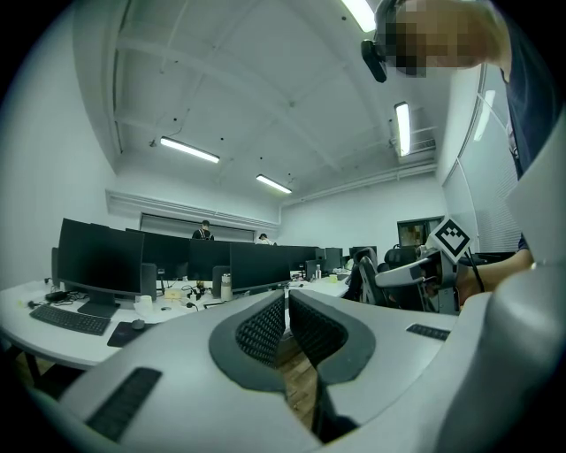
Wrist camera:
[INFO] point [236, 304] vs point [333, 134] closest: point [236, 304]
[INFO] point [364, 246] vs point [297, 315] closest: point [297, 315]
[INFO] point [225, 126] vs point [350, 314] closest: point [350, 314]
[INFO] estimated 3D distance, point [297, 315] to point [350, 314]: 4 cm
